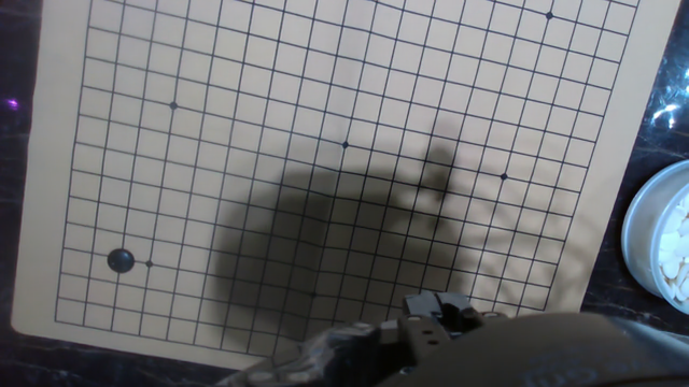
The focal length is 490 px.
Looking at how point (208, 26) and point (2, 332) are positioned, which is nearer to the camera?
point (208, 26)

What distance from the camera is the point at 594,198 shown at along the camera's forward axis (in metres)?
0.43

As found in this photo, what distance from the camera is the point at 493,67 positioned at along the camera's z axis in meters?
0.40

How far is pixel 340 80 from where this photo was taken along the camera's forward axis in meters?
0.40

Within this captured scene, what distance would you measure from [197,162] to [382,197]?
0.16 m

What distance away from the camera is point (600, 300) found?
1.495ft

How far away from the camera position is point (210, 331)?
434 millimetres

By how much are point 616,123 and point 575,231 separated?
100 millimetres

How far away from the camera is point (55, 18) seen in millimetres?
371

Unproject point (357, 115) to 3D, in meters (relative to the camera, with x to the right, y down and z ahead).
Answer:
(0.005, -0.067, 0.403)

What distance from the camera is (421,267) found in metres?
0.44

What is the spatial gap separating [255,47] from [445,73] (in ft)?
0.51

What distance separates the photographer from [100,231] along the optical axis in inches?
16.05

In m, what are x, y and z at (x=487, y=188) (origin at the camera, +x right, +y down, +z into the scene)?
(0.118, -0.007, 0.425)

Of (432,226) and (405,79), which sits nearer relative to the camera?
(405,79)

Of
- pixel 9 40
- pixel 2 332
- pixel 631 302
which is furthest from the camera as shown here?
pixel 631 302

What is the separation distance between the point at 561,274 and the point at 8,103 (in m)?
0.49

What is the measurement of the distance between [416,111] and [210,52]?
6.75 inches

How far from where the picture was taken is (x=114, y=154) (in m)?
0.40

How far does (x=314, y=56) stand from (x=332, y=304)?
215 millimetres

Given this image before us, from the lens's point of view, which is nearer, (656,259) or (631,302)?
(656,259)

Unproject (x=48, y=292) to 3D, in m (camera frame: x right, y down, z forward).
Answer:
(-0.257, 0.082, 0.415)

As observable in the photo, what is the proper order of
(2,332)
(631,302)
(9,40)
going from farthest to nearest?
(631,302)
(2,332)
(9,40)
